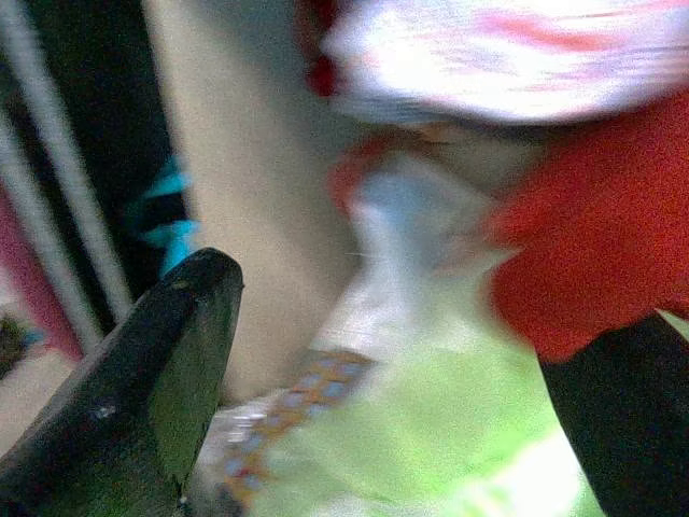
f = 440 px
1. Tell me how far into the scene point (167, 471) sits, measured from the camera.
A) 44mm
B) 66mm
B) 66mm
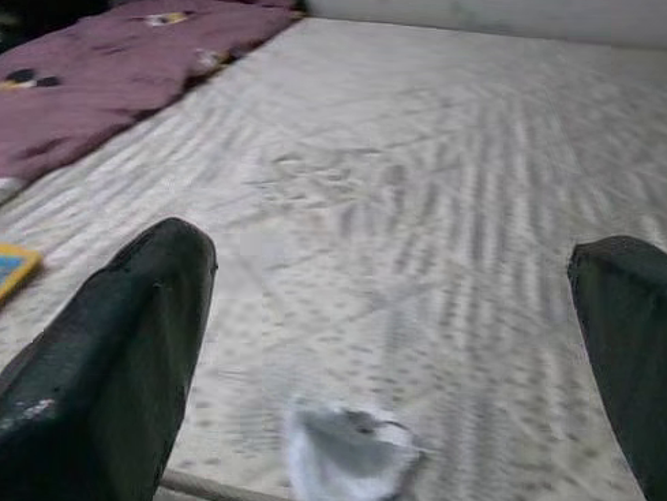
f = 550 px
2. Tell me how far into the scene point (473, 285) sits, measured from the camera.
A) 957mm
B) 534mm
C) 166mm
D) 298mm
B) 534mm
